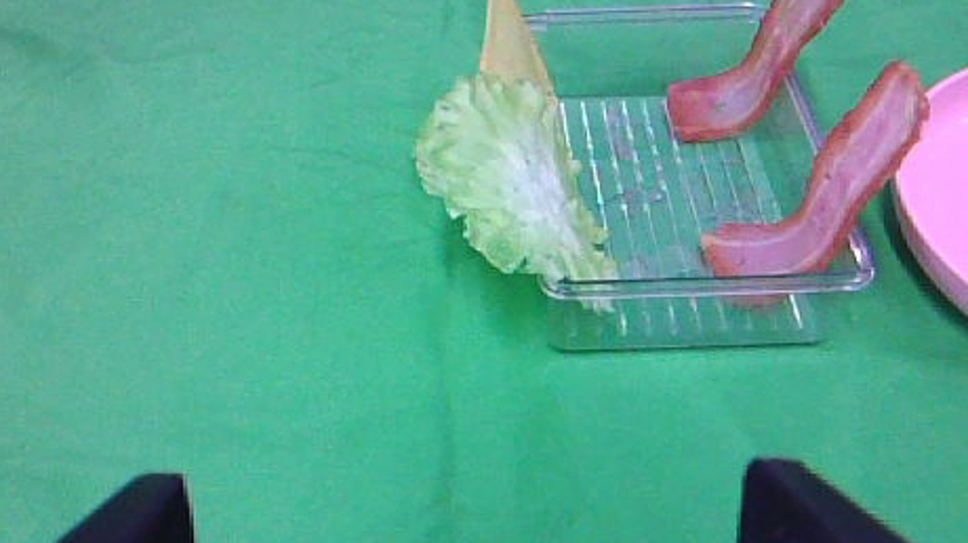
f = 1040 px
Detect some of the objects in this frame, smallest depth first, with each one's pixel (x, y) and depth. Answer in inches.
bacon strip: [868, 146]; 16.8 in
green lettuce leaf: [495, 150]; 17.4 in

